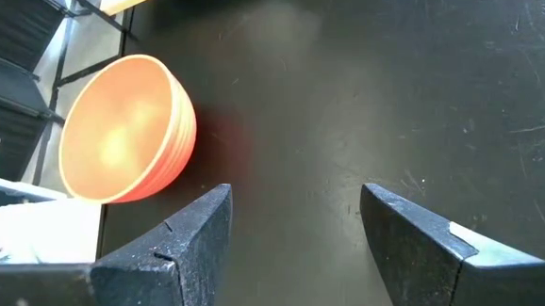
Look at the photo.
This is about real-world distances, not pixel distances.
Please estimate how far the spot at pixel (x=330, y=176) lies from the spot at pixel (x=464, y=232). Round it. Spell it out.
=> Nineteen centimetres.
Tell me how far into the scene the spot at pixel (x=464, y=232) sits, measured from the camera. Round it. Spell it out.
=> Seven centimetres.
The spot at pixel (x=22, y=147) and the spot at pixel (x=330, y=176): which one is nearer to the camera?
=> The spot at pixel (x=330, y=176).
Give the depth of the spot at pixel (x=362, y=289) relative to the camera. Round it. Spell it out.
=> Twenty-three centimetres.
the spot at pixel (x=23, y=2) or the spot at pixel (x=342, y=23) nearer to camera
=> The spot at pixel (x=342, y=23).
